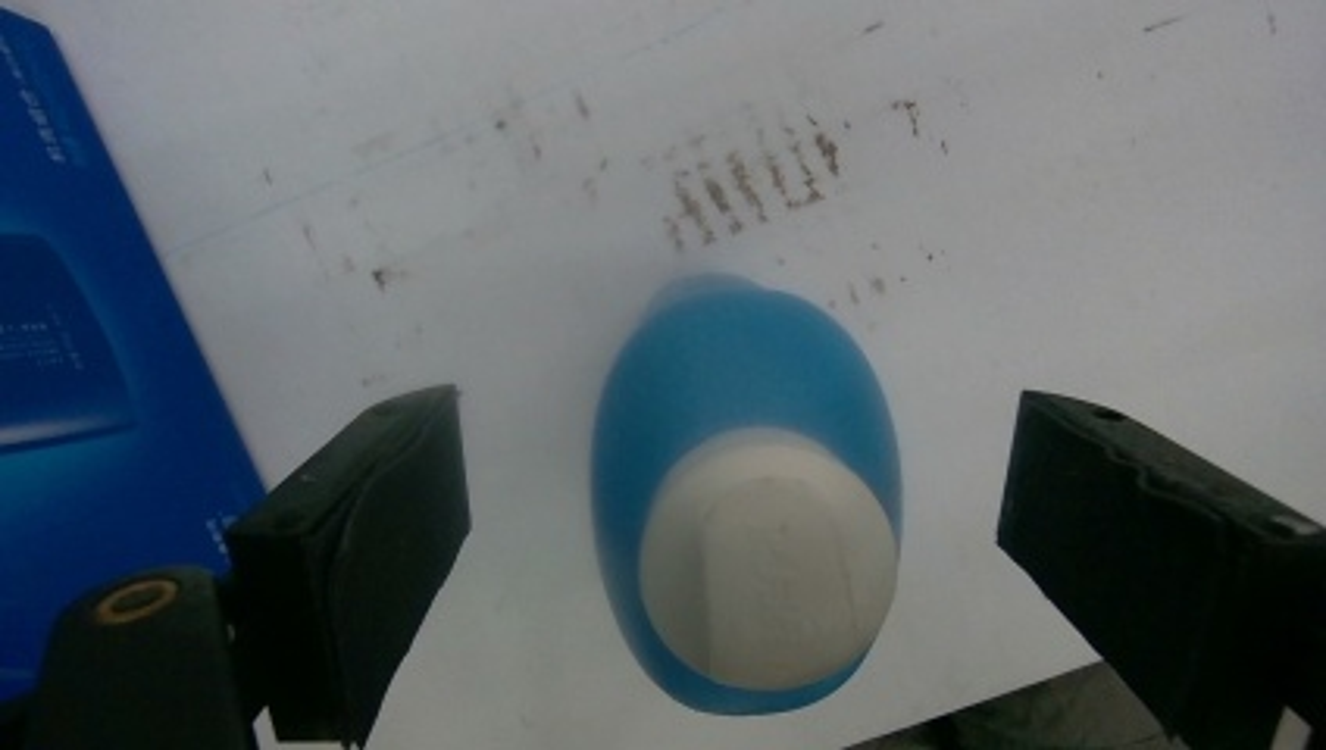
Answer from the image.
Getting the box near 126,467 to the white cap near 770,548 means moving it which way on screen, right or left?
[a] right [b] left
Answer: a
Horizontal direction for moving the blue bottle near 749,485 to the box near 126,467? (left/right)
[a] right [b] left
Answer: b
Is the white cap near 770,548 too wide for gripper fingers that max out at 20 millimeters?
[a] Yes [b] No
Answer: a
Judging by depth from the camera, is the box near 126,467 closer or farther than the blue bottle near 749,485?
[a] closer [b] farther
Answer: b
